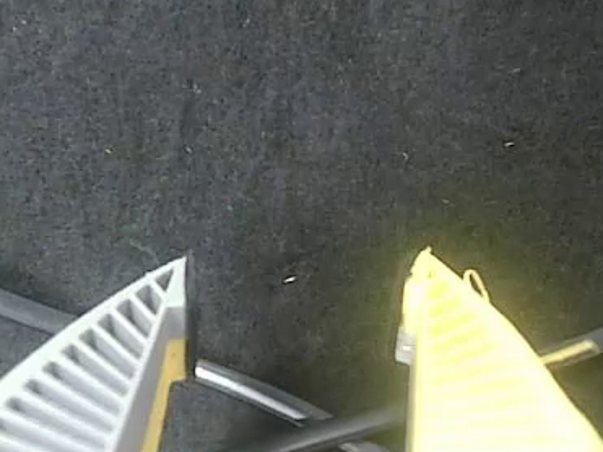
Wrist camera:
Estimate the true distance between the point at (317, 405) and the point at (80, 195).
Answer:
6.4 centimetres
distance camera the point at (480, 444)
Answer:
8.8 centimetres
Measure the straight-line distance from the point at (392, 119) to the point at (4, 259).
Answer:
8.5 centimetres
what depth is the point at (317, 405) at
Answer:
15.0 centimetres
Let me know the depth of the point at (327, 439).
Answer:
14.8 centimetres
